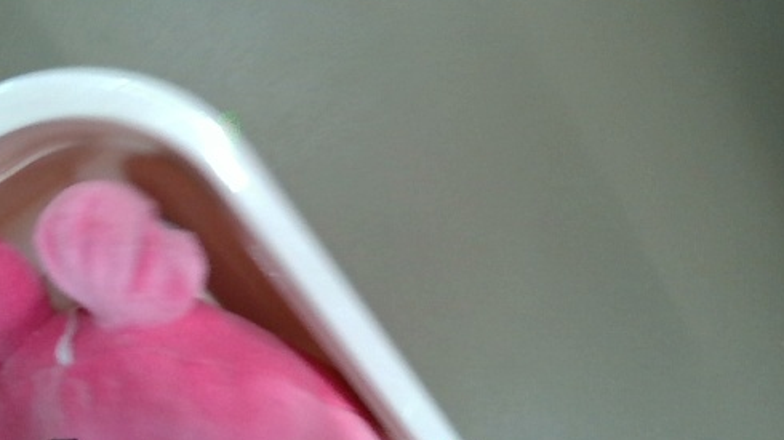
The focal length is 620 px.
Operator: How wide is the round ear near (116, 250) where the fingers would close on it?
Robot: roughly 0.043 meters
Operator: What's the physical length of the round ear near (116, 250)?
Robot: roughly 0.061 meters
Operator: distance from camera to the round ear near (116, 250)?
Robot: roughly 0.216 meters
